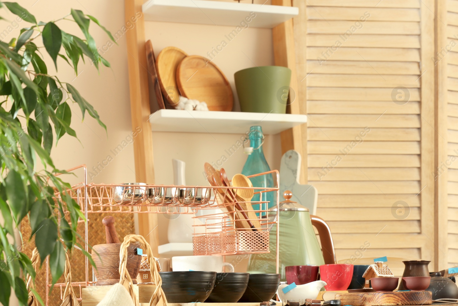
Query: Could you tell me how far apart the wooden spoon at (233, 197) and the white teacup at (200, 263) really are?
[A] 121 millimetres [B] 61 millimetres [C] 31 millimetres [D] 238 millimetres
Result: [D]
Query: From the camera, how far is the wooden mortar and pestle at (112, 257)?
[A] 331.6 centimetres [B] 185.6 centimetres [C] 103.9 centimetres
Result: [B]
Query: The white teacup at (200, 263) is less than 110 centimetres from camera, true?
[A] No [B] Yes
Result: [A]
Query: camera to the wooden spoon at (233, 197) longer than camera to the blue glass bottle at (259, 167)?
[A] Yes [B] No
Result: [B]
